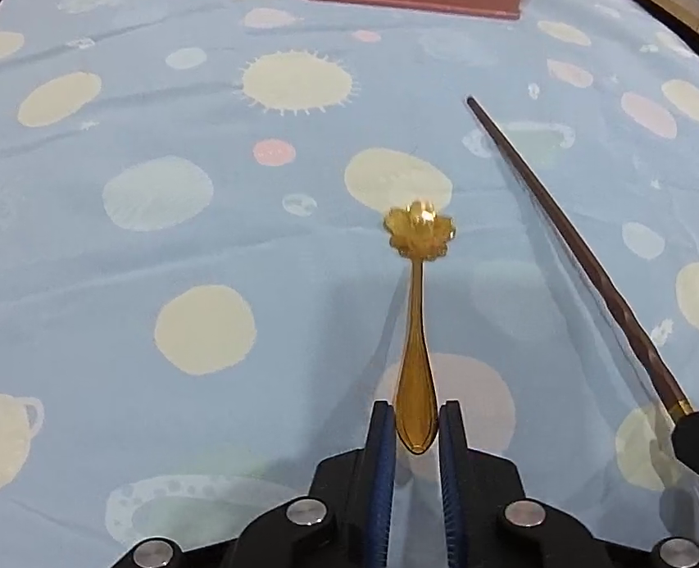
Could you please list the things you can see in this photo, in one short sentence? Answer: A small gold utensil with a flower-shaped end, a long dark brown stick, a black gripper, a patterned cloth and part of a reddish object at the top edge.
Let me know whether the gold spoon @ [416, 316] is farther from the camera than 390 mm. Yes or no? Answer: No
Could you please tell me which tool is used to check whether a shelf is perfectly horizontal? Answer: A spirit level
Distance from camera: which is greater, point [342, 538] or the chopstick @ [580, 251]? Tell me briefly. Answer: The farther one is the chopstick @ [580, 251].
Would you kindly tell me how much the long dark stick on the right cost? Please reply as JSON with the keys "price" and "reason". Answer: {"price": null, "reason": "The photo doesn't show what the stick cost, so I can't tell."}
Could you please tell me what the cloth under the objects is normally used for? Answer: Covering and protecting a table
